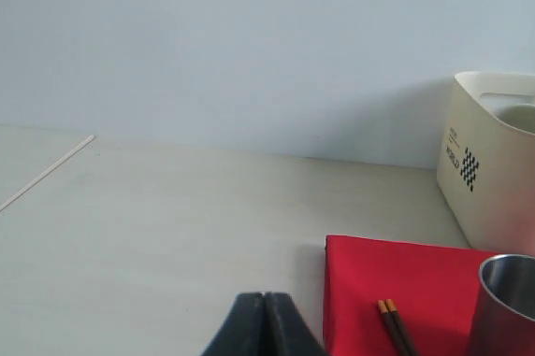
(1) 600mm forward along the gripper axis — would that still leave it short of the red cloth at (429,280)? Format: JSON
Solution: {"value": false}
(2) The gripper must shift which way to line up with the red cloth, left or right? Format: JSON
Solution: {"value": "right"}
